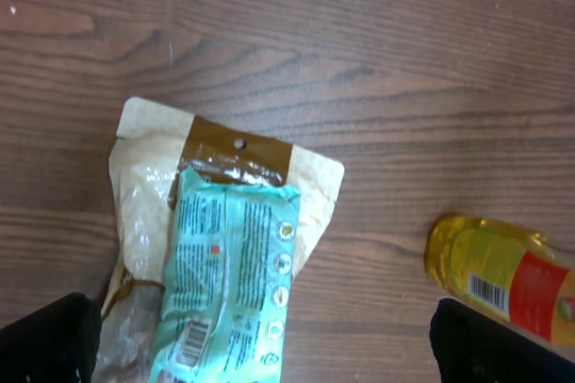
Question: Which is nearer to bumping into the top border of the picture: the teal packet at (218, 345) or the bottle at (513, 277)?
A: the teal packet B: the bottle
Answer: B

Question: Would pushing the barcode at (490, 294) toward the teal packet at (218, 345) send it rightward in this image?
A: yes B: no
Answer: B

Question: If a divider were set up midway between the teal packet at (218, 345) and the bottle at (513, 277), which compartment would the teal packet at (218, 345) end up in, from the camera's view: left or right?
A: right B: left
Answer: B

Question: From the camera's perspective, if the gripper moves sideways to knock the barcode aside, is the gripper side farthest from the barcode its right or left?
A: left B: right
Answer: A

